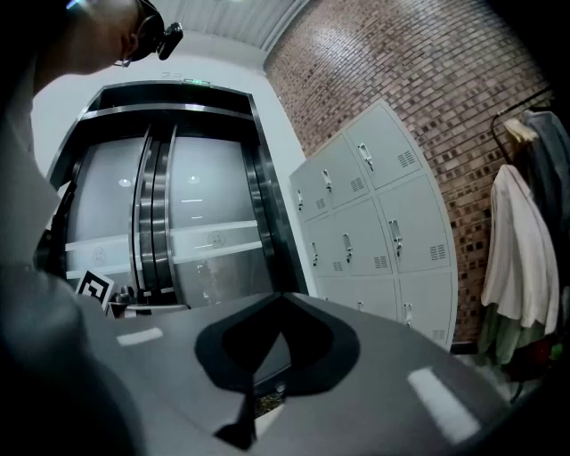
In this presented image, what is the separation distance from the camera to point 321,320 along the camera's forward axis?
0.203 feet

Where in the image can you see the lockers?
[375,223]

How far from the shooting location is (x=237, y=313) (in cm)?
6.6

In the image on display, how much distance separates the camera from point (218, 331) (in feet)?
0.156

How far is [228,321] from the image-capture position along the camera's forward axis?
5.6 cm

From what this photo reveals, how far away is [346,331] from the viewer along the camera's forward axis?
50mm

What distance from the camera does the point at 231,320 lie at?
5.8cm

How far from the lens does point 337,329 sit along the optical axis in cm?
5.3
